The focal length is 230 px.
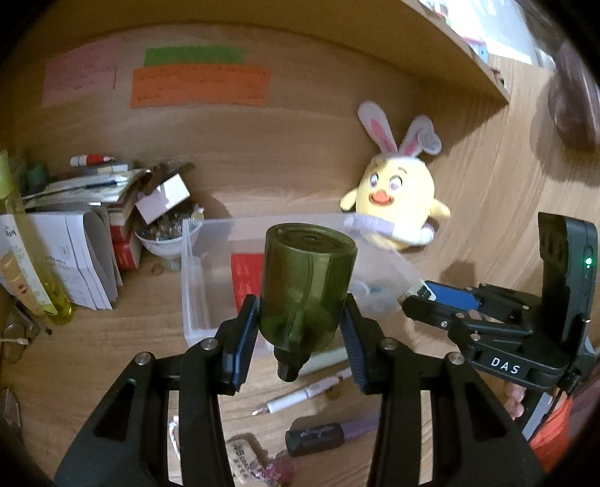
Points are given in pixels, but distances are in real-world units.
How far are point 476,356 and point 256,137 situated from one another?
37.7cm

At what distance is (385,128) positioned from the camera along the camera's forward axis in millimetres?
367

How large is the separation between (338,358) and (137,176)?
1.041 feet

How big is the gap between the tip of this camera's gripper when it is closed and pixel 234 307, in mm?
157

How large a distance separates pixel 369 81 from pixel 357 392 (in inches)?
18.82

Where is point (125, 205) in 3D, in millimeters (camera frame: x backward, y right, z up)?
(-220, -212, 44)

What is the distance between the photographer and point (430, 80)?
0.330 m

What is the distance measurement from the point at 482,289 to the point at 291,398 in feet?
0.675

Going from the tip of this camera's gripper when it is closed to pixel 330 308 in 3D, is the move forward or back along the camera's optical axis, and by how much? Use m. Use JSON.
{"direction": "back", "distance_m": 0.036}

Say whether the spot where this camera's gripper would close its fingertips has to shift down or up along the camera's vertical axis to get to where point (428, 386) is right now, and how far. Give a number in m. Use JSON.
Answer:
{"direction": "down", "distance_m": 0.017}

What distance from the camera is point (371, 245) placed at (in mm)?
331

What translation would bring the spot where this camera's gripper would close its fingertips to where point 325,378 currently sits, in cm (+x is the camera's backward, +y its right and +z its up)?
(-6.8, 2.6, -10.1)

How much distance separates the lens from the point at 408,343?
0.830ft

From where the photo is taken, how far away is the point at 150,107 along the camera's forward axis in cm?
23.5

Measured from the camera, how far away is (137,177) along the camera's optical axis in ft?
0.747

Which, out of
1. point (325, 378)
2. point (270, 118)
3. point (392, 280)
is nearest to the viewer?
point (325, 378)

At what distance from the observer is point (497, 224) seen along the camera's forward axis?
283mm

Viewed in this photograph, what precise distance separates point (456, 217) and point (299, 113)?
340mm

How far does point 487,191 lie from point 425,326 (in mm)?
252

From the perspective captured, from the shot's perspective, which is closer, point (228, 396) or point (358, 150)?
point (228, 396)

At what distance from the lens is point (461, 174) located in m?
0.336

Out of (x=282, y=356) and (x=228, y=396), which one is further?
(x=228, y=396)

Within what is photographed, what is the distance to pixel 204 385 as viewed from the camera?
0.179 feet

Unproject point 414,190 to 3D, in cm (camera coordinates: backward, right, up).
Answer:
(-34.3, 19.1, 8.6)

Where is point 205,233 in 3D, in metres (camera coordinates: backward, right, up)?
(-0.274, -0.118, 0.011)

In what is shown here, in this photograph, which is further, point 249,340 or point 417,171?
point 417,171

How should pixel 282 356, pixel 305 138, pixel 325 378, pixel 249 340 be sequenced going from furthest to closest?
pixel 305 138 > pixel 325 378 > pixel 282 356 > pixel 249 340
